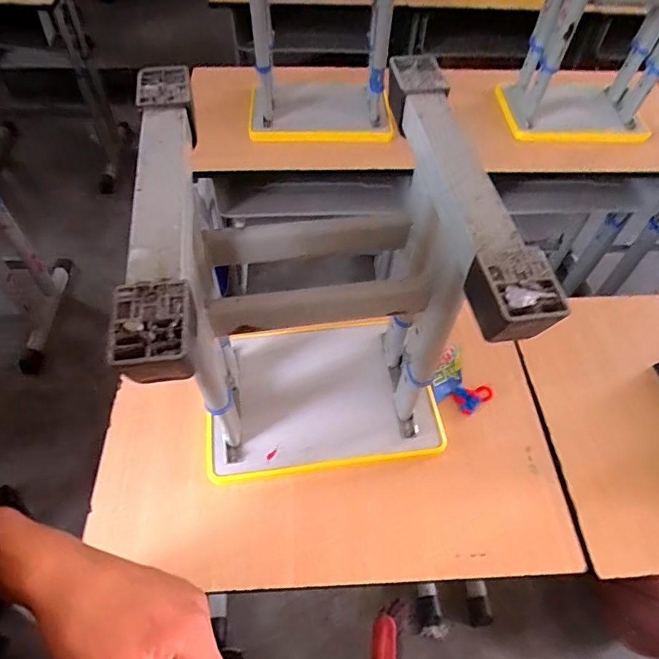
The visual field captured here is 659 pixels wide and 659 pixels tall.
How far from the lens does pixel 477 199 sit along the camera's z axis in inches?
15.87

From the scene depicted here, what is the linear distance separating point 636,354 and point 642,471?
0.199m

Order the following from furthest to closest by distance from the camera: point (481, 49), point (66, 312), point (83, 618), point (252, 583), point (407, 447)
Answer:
point (66, 312)
point (481, 49)
point (407, 447)
point (252, 583)
point (83, 618)

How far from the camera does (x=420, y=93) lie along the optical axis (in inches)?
18.97

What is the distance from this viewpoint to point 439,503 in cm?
66.8

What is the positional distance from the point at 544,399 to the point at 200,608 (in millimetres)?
637

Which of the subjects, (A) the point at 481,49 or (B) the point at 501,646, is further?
(A) the point at 481,49

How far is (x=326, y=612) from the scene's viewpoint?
3.870ft

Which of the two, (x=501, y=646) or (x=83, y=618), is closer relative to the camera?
(x=83, y=618)

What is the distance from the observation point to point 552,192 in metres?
1.177

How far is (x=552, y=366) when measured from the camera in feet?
2.597

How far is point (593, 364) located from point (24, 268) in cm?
165.7

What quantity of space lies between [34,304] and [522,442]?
159.4cm

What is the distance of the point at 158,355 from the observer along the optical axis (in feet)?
1.006

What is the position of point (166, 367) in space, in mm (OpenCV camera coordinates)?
(-107, 25, 320)

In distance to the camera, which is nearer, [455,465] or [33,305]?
[455,465]

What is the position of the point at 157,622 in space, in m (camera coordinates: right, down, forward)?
(-0.096, 0.163, 0.271)

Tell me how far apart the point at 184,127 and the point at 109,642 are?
1.429 feet

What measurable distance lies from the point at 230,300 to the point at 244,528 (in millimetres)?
340

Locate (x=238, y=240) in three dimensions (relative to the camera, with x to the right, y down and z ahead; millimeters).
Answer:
(-96, -94, 513)

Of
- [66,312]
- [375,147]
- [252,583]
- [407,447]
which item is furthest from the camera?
[66,312]

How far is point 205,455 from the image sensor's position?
662 mm

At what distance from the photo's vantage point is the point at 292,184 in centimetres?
119.9
